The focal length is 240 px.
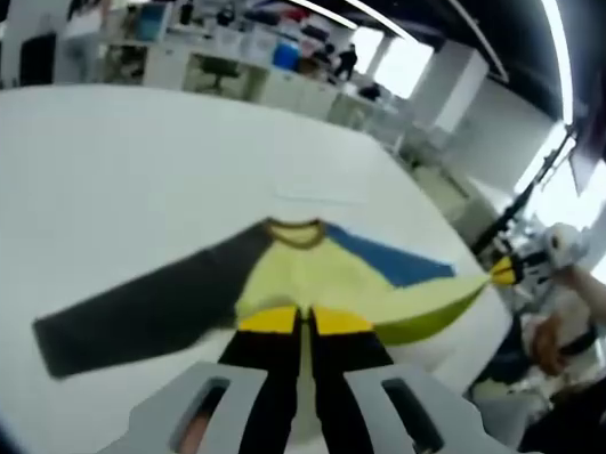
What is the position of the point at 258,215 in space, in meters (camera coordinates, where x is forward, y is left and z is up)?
(0.490, 0.091, 0.024)

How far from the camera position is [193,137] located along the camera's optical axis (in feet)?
1.923

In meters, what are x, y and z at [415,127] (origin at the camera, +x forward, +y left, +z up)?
(3.078, -1.674, 1.436)

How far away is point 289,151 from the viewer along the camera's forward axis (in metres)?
0.739

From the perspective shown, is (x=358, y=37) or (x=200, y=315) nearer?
(x=200, y=315)

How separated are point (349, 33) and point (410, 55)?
6.103 feet

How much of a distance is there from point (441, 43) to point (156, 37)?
16.868ft

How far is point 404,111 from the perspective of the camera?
2.803m

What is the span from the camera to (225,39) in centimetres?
159.9

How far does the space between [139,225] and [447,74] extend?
191.49 inches

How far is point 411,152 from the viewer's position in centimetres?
327.7

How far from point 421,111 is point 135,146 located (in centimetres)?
470.7

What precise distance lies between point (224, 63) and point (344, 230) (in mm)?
2931

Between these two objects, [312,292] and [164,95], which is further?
[164,95]

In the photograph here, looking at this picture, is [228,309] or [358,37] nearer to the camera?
[228,309]

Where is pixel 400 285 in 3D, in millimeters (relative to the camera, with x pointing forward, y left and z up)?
(500, -214, -134)

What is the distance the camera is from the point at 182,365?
24.2cm

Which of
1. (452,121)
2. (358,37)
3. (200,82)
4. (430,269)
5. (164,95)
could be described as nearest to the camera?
(430,269)

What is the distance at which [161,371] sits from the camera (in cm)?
22.3

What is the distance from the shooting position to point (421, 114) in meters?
3.819

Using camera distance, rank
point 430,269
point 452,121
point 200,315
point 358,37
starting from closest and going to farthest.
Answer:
point 200,315 → point 430,269 → point 452,121 → point 358,37

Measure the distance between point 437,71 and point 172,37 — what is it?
171.99 inches

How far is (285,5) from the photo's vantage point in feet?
13.522
